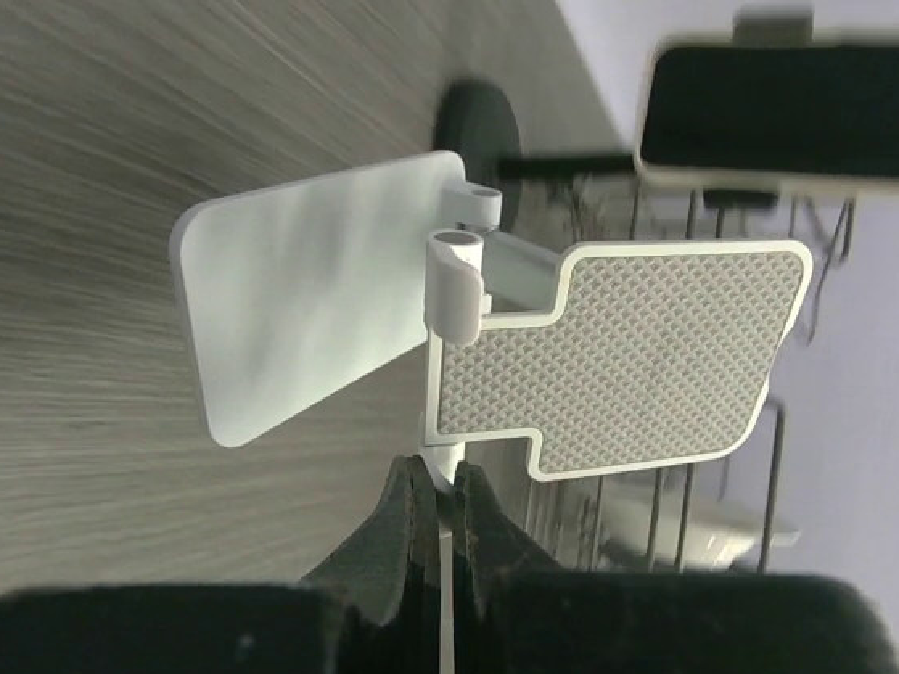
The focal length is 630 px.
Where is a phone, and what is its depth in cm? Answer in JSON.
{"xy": [843, 116], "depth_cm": 29.2}
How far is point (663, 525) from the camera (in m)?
0.541
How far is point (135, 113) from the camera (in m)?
0.201
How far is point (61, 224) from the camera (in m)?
0.184
